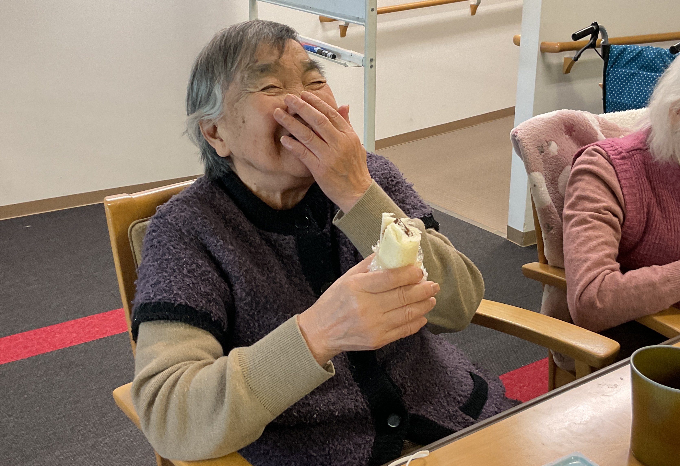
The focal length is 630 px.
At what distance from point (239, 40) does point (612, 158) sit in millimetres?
869

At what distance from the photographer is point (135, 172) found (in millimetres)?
3943

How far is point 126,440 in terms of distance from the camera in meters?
1.94

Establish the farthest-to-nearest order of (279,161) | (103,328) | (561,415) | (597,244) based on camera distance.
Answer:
(103,328)
(597,244)
(279,161)
(561,415)

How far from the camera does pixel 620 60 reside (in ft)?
8.18

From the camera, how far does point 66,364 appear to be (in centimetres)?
231

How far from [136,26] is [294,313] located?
3.14m

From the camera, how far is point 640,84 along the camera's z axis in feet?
7.90

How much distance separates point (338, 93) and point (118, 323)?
2513 mm

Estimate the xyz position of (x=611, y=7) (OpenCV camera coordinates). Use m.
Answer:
(1.30, -1.07, 2.99)

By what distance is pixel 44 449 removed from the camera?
1896 millimetres

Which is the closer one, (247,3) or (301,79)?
(301,79)

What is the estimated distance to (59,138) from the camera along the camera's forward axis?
3.66 metres

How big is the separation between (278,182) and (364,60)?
1.32m

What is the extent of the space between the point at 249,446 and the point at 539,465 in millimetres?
476

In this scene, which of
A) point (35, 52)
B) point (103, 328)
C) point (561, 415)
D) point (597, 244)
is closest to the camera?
point (561, 415)

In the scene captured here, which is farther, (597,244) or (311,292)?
(597,244)

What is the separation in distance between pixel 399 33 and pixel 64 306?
3116 mm

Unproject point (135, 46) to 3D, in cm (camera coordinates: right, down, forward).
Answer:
(-121, -110, 371)

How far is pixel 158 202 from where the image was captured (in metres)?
1.19

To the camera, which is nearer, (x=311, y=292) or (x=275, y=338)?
(x=275, y=338)

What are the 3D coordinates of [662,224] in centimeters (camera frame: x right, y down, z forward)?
(71, -2, 139)

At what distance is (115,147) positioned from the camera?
12.6 ft
